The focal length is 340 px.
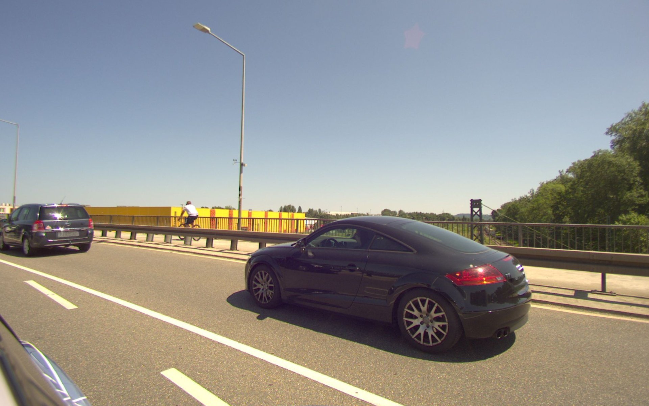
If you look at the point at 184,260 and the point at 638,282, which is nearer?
the point at 638,282

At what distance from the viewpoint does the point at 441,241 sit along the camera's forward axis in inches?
138

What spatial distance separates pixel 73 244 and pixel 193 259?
3.80 metres

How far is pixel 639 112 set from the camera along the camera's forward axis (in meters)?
66.3

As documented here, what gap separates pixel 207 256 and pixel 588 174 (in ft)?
284

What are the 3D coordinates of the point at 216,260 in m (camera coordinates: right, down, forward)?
(-2.95, 1.63, 9.70)

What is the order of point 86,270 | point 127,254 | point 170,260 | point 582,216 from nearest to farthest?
point 86,270, point 170,260, point 127,254, point 582,216

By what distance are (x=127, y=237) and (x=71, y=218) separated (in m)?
7.17

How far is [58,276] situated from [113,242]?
7685 millimetres

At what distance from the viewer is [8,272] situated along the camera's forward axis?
7.83m

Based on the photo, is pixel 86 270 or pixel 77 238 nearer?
pixel 86 270

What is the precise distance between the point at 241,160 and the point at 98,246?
6.53 m

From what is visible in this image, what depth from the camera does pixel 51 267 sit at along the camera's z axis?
8534 millimetres

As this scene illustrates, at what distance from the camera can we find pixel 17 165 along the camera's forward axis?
2886cm

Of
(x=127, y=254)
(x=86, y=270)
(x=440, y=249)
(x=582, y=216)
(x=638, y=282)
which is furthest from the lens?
(x=582, y=216)

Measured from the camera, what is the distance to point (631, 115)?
74.2 meters

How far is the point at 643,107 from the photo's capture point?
66.3 m

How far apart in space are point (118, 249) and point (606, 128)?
93864 millimetres

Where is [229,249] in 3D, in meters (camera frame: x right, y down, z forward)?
(-3.14, 1.60, 11.69)

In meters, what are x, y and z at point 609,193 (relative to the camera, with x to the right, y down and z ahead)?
(56.63, -1.60, 65.78)

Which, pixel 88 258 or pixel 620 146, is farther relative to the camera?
pixel 620 146

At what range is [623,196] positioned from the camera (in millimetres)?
61254

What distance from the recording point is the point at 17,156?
28836 mm
